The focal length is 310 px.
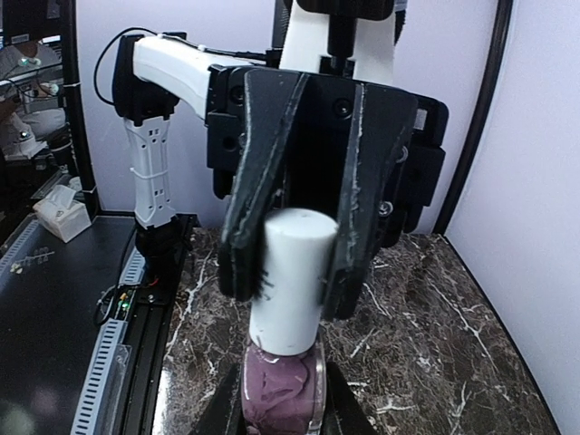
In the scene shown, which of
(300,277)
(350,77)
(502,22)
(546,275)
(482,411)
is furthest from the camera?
(502,22)

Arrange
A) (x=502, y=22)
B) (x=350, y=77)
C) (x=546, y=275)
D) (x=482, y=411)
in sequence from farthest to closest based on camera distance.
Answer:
(x=502, y=22), (x=546, y=275), (x=482, y=411), (x=350, y=77)

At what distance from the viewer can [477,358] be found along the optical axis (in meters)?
0.49

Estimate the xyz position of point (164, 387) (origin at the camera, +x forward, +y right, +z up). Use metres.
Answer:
(0.412, -0.182, -0.264)

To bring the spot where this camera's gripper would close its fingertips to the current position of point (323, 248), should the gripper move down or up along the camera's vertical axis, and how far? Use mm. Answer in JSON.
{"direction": "up", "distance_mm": 46}

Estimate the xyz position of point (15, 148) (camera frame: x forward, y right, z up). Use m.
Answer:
(0.928, -1.088, 0.286)

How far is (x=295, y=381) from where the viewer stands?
0.07 meters

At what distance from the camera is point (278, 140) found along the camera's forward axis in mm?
72

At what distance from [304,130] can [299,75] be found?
24mm

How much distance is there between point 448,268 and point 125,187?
0.86m

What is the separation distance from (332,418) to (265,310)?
0.104ft

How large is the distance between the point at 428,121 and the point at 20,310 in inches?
28.48

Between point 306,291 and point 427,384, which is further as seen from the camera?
point 427,384

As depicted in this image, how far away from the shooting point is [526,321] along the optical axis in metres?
0.51

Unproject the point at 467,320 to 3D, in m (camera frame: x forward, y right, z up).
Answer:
(0.574, 0.409, -0.225)

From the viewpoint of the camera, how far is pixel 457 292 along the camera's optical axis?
2.115ft

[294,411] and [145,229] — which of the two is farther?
[145,229]

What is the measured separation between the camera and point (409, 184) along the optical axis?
0.13 metres

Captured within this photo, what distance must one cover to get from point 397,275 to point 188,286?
1.536 feet

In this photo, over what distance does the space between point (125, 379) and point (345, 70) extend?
1.671 feet

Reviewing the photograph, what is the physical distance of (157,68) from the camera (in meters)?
0.31

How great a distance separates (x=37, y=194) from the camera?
80.1 centimetres

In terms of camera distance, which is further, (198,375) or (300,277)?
(198,375)

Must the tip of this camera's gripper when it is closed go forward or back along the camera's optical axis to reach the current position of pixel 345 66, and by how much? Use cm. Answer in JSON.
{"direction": "forward", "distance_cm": 2.5}

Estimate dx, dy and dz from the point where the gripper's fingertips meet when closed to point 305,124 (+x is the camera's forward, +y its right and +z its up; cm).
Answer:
(2.0, 0.9, 8.7)

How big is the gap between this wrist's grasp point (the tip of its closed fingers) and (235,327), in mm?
469

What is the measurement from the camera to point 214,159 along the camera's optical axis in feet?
0.46
